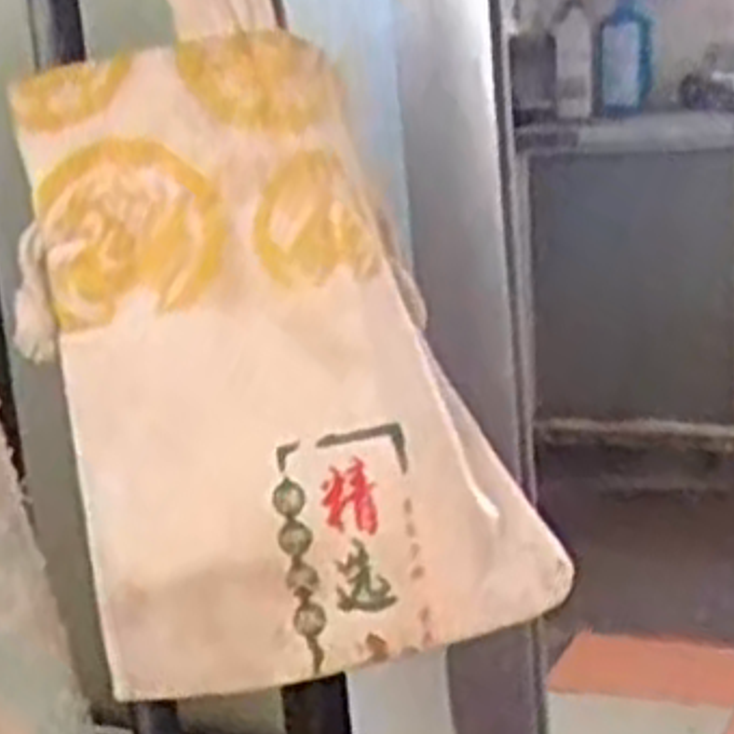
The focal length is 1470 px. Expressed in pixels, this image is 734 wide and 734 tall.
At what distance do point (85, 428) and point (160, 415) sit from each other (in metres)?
0.028

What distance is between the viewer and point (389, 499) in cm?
57.2

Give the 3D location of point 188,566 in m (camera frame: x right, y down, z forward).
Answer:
(-0.068, 0.076, 0.561)

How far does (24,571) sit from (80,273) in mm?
113

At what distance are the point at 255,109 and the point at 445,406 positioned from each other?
5.66 inches

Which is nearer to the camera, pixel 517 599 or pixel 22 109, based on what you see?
pixel 22 109

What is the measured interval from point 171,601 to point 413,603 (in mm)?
94

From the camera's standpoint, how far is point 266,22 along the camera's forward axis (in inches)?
21.89

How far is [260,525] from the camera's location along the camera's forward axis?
0.564 metres

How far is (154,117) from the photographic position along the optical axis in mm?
545

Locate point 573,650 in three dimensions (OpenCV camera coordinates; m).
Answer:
(0.307, 0.423, 2.162)

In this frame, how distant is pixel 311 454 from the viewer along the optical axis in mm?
564

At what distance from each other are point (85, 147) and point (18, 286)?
0.056 metres

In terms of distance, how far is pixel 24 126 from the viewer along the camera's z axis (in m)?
0.548

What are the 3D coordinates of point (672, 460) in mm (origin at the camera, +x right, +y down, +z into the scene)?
(609, 187, 2913)

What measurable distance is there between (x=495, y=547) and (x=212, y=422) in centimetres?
13.2

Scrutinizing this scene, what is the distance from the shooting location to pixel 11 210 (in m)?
0.556

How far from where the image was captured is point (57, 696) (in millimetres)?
555

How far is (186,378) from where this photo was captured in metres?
0.560
